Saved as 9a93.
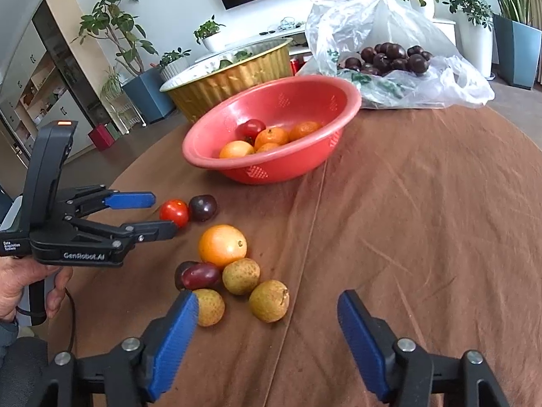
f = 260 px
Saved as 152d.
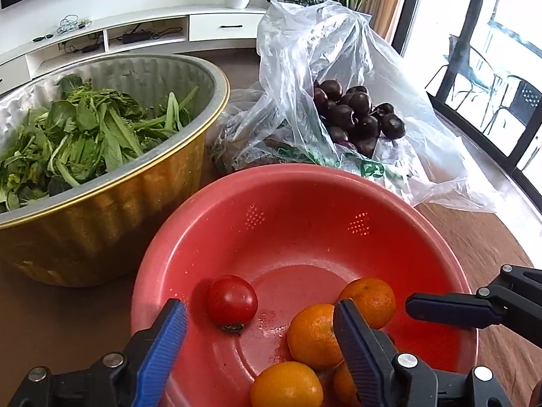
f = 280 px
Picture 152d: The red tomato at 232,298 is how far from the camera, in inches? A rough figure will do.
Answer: 6 in
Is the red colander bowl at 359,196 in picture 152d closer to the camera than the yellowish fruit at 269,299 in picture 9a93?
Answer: nope
